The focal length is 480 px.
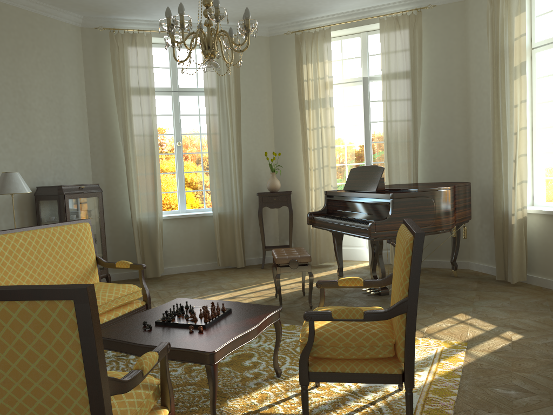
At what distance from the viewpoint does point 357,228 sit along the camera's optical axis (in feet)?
15.7

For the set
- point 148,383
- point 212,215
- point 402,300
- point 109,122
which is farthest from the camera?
point 212,215

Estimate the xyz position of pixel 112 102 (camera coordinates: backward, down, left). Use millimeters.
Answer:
(-6640, -1449, 2280)

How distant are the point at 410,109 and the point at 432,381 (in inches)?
163

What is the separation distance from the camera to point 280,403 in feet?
9.56

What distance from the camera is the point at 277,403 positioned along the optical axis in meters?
2.92

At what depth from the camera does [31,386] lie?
5.18ft

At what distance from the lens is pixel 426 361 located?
343 cm

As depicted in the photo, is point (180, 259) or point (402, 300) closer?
point (402, 300)

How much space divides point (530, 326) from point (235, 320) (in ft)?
8.75

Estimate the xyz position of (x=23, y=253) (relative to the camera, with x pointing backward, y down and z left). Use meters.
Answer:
(-3.53, 0.34, 1.87)

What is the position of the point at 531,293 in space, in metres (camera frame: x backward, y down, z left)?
(-5.09, 0.91, -2.71)

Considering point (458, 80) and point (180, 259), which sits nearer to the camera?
point (458, 80)

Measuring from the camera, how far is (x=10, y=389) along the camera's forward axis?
1591 millimetres

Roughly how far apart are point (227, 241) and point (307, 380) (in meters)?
4.80

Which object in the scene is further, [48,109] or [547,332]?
[48,109]

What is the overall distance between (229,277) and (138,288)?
2.78 metres

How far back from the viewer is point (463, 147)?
6295mm

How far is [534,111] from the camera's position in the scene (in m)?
5.62

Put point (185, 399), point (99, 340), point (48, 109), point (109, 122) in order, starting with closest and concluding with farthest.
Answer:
1. point (99, 340)
2. point (185, 399)
3. point (48, 109)
4. point (109, 122)

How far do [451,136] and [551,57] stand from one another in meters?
1.44

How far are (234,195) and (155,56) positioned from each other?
93.4 inches

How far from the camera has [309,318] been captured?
2.41 meters
